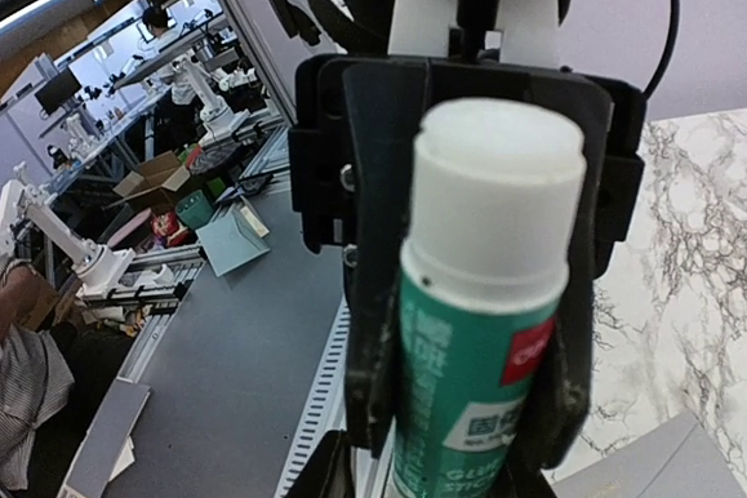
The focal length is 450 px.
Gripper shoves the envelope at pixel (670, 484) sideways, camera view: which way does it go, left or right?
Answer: right
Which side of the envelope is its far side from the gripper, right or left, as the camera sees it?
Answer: right
